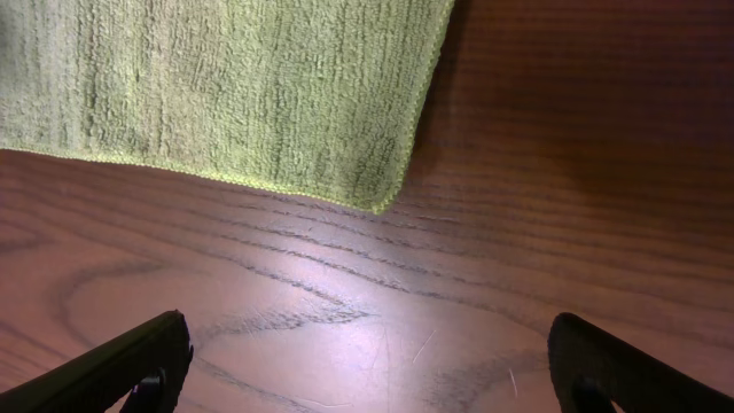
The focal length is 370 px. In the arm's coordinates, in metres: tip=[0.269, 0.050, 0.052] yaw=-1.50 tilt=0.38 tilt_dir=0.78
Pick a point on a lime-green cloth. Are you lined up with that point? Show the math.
Lime-green cloth: pixel (258, 93)
Where the gripper would land: (402, 266)
Gap right in the image: about -0.063 m
Gap up in the image: about 0.072 m
Image right, in the arm's axes = (cos(yaw), sin(yaw)) = (cos(-1.50), sin(-1.50)) = (0.071, -0.997)
Image up, in the arm's axes = (-sin(yaw), cos(yaw)) = (0.997, 0.071)
Move = gap right * image right + gap up * image up = -0.063 * (0.071, -0.997) + 0.072 * (0.997, 0.071) = (0.067, 0.068) m
Target = tip + move = (0.269, 0.050) + (0.067, 0.068) = (0.336, 0.118) m
Distance to move = sqrt(0.067^2 + 0.068^2) = 0.095 m
Lined up (within 0.02 m)? 0.095 >= 0.02, so no
